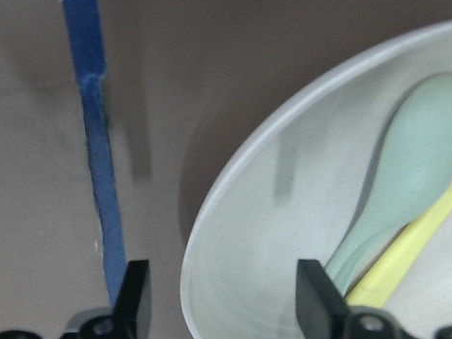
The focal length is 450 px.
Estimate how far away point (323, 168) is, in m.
0.189
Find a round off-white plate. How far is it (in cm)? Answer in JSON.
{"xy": [279, 207], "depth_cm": 19.5}
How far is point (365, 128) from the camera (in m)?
0.184
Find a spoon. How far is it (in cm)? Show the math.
Pixel: (429, 132)
Edge pixels: (376, 173), (436, 201)
Size in the image = √((436 - 376)² + (201 - 173)²) = 66 px
Real size ≈ 2.8 cm
Depth = focal length · real size / size in the image = 450 · 2.8 / 66 = 19.1 cm
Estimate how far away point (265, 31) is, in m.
0.150
